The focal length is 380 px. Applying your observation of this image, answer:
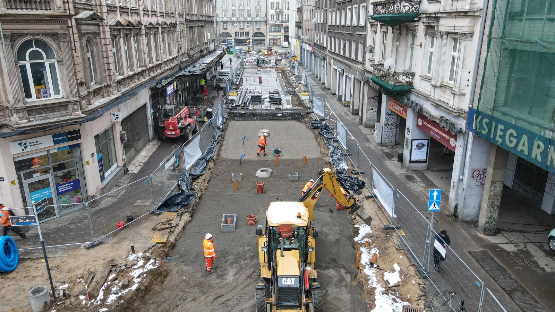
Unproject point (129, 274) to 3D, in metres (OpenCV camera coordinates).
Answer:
(-4.47, 3.59, 11.36)

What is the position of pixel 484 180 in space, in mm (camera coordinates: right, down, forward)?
(7858, 942, 14258)

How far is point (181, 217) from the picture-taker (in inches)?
581

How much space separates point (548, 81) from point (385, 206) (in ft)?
21.6

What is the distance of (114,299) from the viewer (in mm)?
10359

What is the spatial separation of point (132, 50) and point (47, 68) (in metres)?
8.87

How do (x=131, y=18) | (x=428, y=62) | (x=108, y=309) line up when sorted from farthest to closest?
(x=131, y=18), (x=428, y=62), (x=108, y=309)

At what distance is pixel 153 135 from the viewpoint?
27.2m

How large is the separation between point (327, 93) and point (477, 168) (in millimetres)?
29102

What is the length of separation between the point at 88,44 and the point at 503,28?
16.9m

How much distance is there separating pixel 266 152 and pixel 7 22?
45.9 ft

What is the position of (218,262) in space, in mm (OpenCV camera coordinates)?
(-1965, 3533, 12477)

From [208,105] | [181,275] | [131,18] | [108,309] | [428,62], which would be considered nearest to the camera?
[108,309]

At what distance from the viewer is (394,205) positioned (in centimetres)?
1370

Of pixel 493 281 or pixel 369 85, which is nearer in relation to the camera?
pixel 493 281

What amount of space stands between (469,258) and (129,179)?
637 inches

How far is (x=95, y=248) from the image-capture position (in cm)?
1286

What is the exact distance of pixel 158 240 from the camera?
13.2m

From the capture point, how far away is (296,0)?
78000 millimetres

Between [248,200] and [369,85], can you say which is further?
[369,85]

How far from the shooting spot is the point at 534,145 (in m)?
10.4

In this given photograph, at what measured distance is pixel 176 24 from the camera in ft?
112

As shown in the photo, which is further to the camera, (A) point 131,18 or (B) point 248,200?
(A) point 131,18
